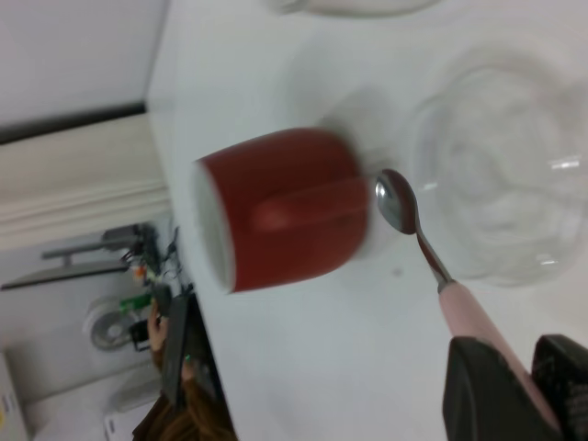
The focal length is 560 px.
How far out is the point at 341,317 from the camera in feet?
1.332

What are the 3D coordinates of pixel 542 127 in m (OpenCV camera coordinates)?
(0.091, -0.036, 0.203)

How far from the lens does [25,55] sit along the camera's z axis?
0.689 metres

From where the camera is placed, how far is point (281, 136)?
0.328 metres

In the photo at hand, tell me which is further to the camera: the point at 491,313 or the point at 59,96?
the point at 59,96

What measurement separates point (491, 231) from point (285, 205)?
0.094 metres

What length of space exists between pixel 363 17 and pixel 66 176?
28.57 inches

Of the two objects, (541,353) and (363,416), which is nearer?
(541,353)

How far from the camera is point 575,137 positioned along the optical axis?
19.1 centimetres

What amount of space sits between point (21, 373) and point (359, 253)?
2946 millimetres

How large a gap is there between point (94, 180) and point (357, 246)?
68.3 cm

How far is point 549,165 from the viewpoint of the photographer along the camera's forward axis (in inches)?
8.02

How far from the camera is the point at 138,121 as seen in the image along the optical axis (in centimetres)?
94.4

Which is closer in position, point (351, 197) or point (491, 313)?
point (491, 313)

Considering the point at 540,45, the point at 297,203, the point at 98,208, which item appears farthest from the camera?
the point at 98,208

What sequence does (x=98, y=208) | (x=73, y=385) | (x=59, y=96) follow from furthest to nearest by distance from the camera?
(x=73, y=385)
(x=98, y=208)
(x=59, y=96)

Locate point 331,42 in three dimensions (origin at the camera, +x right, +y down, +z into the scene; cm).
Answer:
(2.4, -10.7, 32.7)

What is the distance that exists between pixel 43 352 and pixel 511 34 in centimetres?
307.4

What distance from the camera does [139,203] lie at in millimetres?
944

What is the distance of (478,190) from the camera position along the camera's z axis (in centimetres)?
24.1

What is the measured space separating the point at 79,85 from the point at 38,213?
214 millimetres

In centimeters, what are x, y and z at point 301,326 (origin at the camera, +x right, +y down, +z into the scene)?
(1.1, 8.9, 49.3)

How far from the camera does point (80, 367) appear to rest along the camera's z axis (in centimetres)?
291.8
